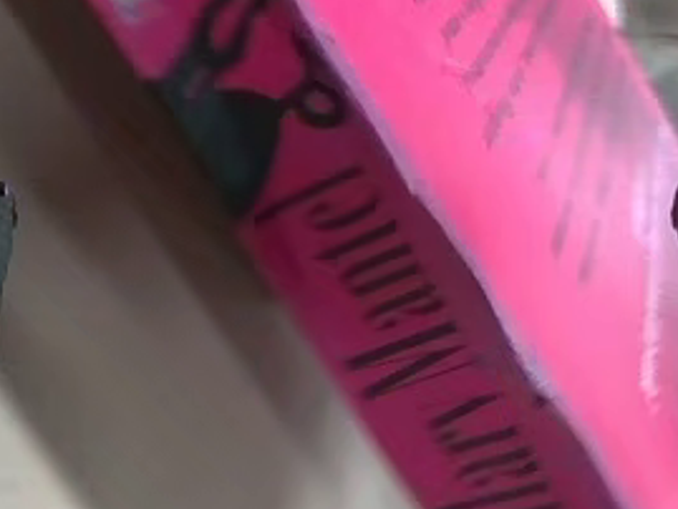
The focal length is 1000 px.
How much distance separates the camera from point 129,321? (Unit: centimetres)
15.4
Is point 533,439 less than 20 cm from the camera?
Yes
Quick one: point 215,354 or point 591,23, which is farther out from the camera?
point 591,23
